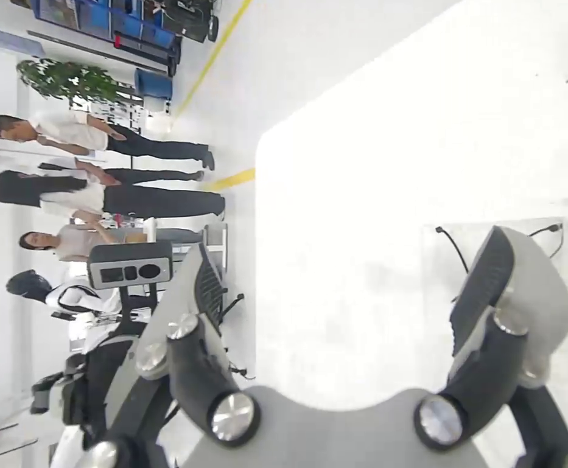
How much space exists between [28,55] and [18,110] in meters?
1.07

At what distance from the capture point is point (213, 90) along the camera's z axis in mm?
3241

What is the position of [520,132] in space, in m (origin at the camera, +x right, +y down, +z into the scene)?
(0.174, -0.075, 0.166)

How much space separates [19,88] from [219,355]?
664.8cm

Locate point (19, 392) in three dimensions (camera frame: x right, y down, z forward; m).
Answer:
(-3.485, 2.146, 4.578)

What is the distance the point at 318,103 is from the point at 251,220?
1991 millimetres

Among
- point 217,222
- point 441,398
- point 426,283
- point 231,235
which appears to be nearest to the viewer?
point 441,398

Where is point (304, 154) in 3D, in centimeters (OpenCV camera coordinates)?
(3.6, -12.8, 43.1)

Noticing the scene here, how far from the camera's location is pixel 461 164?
8.06 inches

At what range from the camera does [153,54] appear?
446.1 centimetres

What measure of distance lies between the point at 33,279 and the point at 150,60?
3.55 meters

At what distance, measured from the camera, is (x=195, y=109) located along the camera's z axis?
12.739 feet

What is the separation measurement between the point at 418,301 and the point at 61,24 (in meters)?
5.48

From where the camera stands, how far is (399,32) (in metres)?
1.03

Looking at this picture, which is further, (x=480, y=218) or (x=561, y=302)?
(x=480, y=218)

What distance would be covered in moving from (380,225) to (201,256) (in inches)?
8.68

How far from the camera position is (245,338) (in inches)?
95.91

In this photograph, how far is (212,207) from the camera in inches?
115.82

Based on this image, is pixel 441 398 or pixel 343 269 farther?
pixel 343 269

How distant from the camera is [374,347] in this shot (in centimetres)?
29.1

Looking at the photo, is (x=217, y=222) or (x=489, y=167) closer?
(x=489, y=167)

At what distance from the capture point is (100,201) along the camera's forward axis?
2.60 meters

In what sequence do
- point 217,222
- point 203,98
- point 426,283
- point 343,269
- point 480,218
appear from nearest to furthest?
point 480,218
point 426,283
point 343,269
point 217,222
point 203,98
